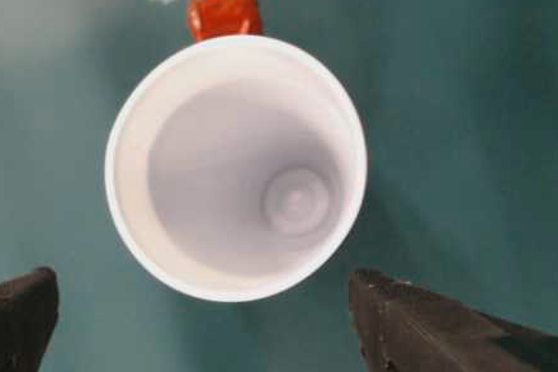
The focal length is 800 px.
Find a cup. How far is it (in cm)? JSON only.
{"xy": [235, 163], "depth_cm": 28.7}
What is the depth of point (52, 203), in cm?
32.8
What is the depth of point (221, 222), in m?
0.284
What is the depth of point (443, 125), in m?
0.310
